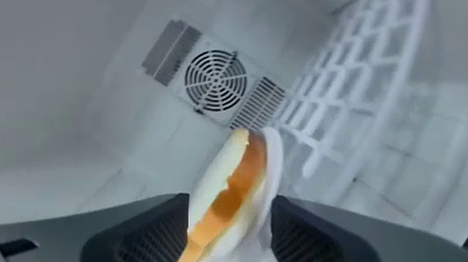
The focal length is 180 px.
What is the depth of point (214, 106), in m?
0.24
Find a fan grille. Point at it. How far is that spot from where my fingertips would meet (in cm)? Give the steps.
Where the fingertips would meet: pixel (217, 194), depth ≈ 10.7 cm
Fan grille: pixel (214, 77), depth ≈ 23.2 cm
Ahead = object depth - fingertip depth = 23.2 - 10.7 = 12.5 cm
Right of the fingertips ≈ -1.2 cm
Down from the fingertips ≈ -9.3 cm
Total distance = √(ahead² + right² + down²) = √(12.5² + (-1.2)² + (-9.3)²) = 15.6 cm
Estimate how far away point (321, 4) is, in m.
0.22
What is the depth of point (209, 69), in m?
0.23
